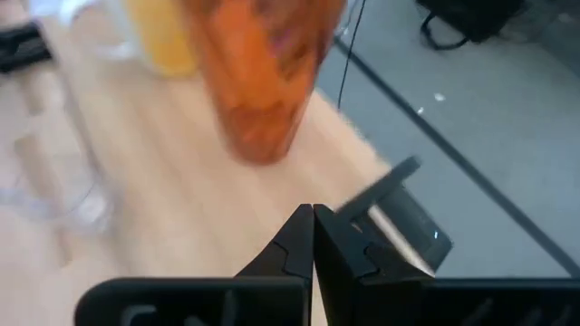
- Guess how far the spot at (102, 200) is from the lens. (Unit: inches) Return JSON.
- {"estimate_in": 14.7}
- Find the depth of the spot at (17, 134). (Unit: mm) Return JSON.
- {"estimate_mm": 404}
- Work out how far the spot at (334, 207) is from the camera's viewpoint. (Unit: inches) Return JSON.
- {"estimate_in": 9.5}
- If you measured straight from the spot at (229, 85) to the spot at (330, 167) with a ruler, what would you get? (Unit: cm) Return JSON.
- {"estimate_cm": 11.9}
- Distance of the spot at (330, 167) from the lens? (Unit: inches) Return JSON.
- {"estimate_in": 10.1}
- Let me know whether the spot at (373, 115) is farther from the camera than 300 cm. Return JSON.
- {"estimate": false}
